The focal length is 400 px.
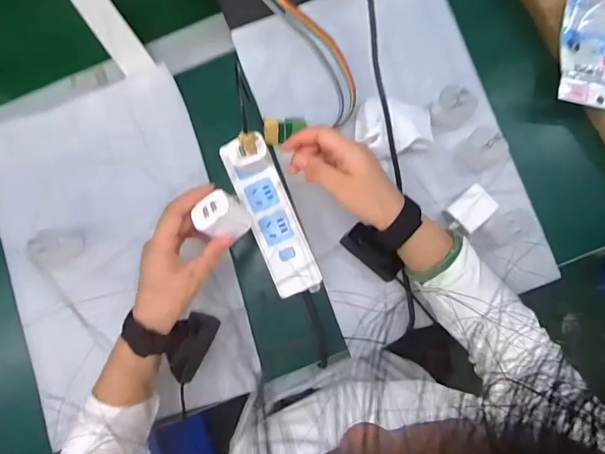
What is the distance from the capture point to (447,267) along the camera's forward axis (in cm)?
40.8

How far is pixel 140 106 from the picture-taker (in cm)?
49.4

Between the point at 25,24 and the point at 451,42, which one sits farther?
the point at 25,24

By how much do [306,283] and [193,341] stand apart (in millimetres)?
137

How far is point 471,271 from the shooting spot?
40.7cm

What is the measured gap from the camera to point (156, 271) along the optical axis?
0.378 meters

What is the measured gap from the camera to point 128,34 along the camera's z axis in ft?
1.619

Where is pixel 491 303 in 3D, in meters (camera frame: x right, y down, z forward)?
(0.193, 0.078, 0.408)

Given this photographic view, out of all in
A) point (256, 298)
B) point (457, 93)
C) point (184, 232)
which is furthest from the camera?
point (256, 298)

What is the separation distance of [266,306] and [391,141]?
24.5 cm

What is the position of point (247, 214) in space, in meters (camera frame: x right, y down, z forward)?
(-0.064, -0.014, 0.463)

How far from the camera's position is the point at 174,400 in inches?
17.85

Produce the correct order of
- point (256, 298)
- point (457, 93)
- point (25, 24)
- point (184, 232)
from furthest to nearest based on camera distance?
point (25, 24), point (256, 298), point (457, 93), point (184, 232)

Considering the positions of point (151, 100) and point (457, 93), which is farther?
point (151, 100)

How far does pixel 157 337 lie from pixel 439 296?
0.288 m

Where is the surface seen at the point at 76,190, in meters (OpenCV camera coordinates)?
(-0.281, -0.045, 0.498)

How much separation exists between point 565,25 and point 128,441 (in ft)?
2.199

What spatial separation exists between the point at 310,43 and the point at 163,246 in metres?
0.278

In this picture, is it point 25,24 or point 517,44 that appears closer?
point 517,44

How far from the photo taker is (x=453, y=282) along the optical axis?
407 millimetres

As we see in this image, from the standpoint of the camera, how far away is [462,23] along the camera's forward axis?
1.674 ft

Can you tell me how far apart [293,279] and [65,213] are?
0.297m

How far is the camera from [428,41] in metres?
0.495
